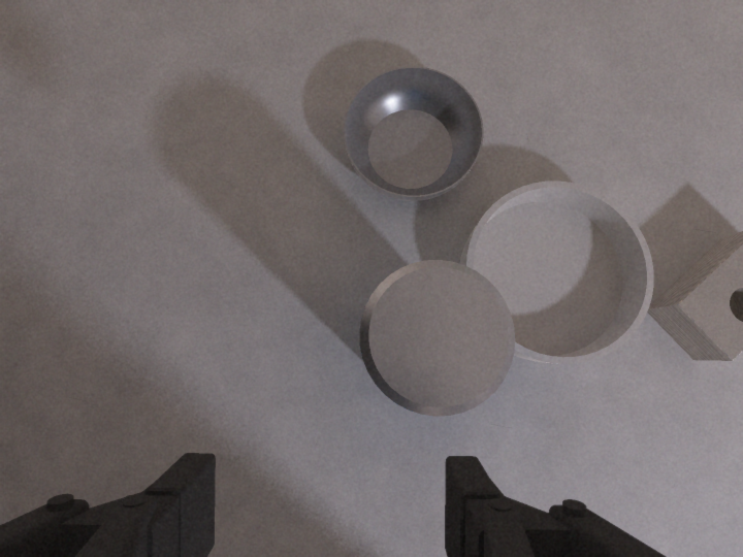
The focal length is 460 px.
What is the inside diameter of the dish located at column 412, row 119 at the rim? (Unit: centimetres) 9.1 cm.
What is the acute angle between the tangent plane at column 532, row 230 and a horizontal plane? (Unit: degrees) 0°.
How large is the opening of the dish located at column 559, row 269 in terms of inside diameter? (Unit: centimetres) 10.8 cm.
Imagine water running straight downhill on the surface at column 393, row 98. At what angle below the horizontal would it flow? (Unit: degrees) 46°.
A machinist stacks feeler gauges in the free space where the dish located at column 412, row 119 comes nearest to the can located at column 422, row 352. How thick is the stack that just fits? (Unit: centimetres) 6.0 cm.
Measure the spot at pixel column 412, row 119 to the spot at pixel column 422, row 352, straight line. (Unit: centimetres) 20.7 cm.
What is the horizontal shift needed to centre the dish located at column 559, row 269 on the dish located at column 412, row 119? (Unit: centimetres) 13.1 cm.
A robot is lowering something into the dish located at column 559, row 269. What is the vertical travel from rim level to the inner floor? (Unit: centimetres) 2.7 cm.
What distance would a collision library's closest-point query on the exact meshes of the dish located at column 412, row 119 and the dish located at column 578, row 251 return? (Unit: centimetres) 2.6 cm.
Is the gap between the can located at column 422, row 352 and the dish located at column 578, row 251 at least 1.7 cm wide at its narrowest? No.
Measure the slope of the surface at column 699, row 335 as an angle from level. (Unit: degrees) 89°.
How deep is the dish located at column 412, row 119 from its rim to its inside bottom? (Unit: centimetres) 2.8 cm.
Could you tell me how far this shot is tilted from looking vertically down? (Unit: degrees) 9°.
